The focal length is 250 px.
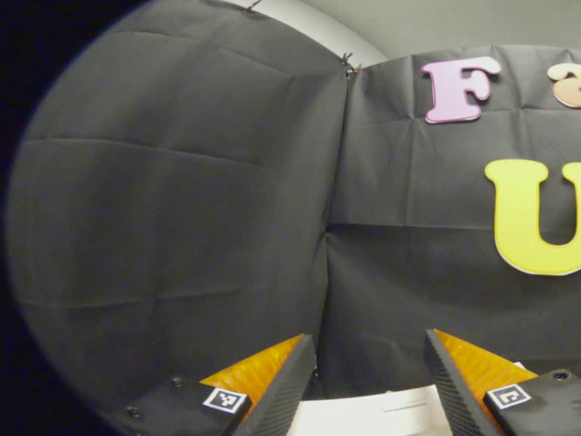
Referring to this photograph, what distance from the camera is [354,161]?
0.869 metres

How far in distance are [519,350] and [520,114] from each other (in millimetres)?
776

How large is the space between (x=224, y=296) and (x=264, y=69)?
84.9 centimetres

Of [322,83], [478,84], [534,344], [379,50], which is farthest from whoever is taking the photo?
[379,50]

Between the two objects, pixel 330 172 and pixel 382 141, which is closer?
pixel 382 141

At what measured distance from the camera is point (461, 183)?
0.538 m

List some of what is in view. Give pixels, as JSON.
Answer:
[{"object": "rice cooker", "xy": [363, 428]}]

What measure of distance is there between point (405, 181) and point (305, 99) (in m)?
0.528

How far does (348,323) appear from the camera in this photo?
745mm

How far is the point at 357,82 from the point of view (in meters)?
0.989

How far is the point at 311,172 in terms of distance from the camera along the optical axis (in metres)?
0.857

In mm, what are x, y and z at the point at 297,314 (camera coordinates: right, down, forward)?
(6, 377, 788)

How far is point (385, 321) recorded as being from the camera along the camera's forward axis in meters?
0.638

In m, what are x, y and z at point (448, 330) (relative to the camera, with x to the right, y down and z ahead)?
(0.401, 0.351, 0.487)

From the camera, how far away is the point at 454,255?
519 mm

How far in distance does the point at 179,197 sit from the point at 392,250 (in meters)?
0.626

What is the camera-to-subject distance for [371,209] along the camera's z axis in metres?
0.762
